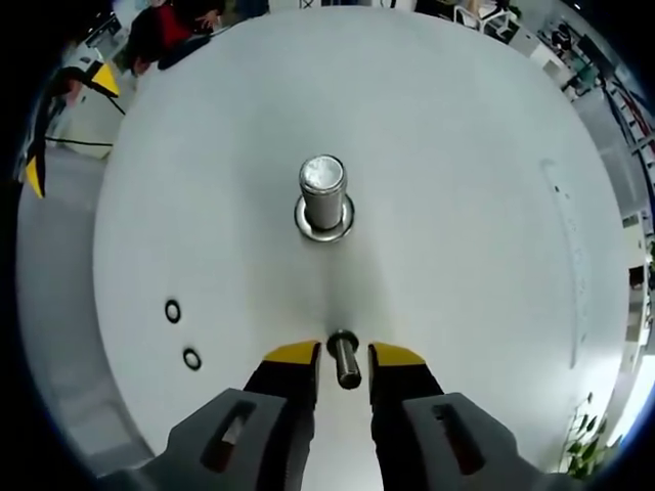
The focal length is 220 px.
point x=248, y=261 distance from lens:
140 mm.
point x=418, y=100 depth (from camera):
167 mm.
the large bolt at x=324, y=201 → point x=418, y=100 length:
175 mm.
the large bolt at x=324, y=201/point x=459, y=146 closer to camera:
The large bolt at x=324, y=201.
point x=232, y=168 z-depth:
151 mm.
